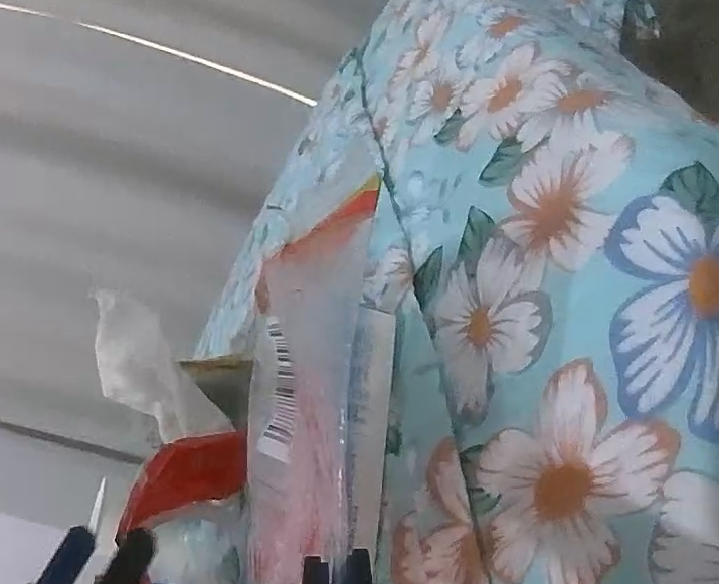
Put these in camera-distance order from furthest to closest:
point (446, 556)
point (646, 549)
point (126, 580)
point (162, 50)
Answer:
point (162, 50) → point (126, 580) → point (446, 556) → point (646, 549)

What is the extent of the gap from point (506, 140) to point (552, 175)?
46 millimetres

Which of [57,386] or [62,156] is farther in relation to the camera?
[57,386]

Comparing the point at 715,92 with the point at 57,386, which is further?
the point at 57,386

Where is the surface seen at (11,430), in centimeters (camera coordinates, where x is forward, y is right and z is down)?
(141.8, -91.5, 32.8)

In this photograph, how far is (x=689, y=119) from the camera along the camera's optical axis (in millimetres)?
200

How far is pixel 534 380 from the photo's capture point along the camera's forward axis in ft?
0.609

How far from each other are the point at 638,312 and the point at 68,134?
4.101 ft

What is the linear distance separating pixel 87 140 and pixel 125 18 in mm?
271

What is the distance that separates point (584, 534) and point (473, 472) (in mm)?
55

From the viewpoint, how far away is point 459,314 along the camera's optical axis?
0.241 meters

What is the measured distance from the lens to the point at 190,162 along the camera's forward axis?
1.243m

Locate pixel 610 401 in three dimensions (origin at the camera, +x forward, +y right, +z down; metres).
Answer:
(0.155, 0.068, 0.027)

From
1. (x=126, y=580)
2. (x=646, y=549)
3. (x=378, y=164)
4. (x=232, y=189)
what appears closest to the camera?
(x=646, y=549)

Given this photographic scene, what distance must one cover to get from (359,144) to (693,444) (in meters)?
0.325

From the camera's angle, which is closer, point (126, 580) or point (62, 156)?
point (126, 580)

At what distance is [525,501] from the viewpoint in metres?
0.169

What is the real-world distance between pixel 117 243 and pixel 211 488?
1.082 m

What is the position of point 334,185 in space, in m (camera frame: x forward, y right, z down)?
(0.414, -0.016, -0.072)

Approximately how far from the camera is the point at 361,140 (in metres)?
0.414

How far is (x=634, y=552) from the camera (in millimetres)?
128

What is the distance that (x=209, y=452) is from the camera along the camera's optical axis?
0.344 meters

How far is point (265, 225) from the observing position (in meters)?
0.582
